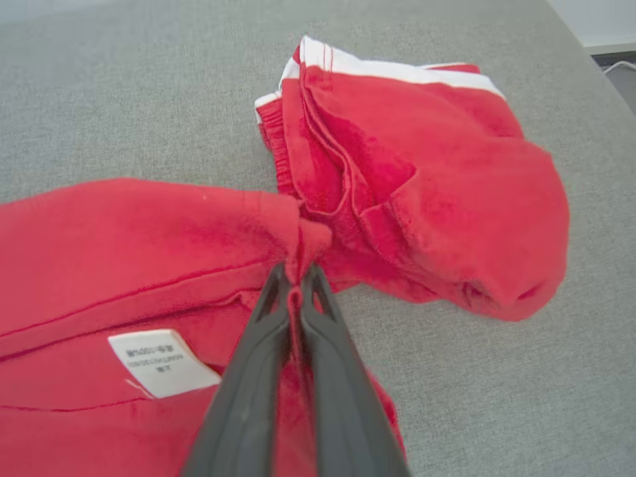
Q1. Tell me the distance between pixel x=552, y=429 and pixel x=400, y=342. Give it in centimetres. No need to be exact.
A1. 8cm

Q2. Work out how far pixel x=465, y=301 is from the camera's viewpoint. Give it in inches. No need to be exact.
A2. 6in

